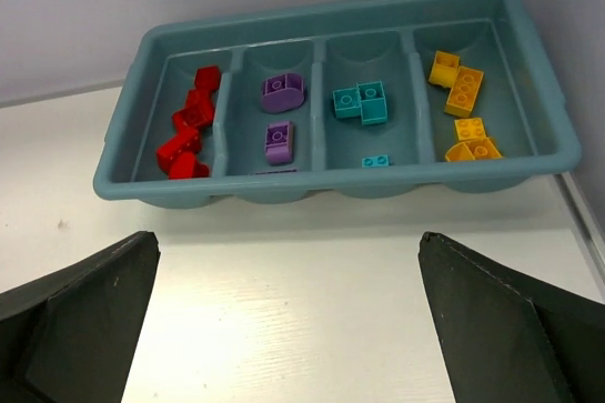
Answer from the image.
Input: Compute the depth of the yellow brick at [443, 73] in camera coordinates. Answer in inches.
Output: Its depth is about 22.4 inches.
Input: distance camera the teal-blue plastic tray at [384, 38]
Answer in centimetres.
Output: It's roughly 61.0 centimetres from the lens.
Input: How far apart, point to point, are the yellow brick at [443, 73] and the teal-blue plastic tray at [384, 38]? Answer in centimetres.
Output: 9.9 centimetres
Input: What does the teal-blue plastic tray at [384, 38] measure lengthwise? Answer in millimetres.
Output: I'd guess 511 millimetres.
